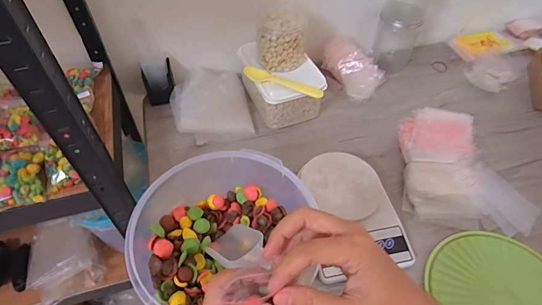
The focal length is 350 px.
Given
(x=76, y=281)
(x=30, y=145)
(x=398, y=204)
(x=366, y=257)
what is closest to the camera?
(x=366, y=257)

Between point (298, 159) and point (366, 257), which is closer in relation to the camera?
point (366, 257)

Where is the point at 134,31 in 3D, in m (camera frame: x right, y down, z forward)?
(-0.275, -0.243, 0.688)

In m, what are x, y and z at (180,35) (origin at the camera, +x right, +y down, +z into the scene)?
(-0.192, -0.248, 0.728)

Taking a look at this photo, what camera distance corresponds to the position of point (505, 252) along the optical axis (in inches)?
21.88

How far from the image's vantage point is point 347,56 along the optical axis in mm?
800

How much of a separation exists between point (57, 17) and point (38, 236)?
51.4 centimetres

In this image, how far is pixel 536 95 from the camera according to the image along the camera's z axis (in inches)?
31.63

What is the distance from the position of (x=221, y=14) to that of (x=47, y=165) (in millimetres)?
437

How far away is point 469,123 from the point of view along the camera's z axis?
2.086ft

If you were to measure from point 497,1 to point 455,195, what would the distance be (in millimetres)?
899

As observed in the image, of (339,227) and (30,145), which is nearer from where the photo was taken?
(339,227)

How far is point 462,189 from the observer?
59.8 centimetres

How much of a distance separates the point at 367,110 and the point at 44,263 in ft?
2.58

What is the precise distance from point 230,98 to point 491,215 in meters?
0.53

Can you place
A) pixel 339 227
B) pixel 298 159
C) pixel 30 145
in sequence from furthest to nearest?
pixel 298 159 → pixel 30 145 → pixel 339 227

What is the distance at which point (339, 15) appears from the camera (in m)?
0.84

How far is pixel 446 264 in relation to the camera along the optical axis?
0.54 metres

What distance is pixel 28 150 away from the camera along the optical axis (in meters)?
0.54

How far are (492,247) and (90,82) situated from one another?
2.415 ft

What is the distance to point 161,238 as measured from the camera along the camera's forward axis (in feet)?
1.37

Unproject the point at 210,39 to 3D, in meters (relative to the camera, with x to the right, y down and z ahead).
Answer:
(-0.133, -0.246, 0.753)

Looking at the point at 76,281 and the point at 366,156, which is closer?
the point at 366,156
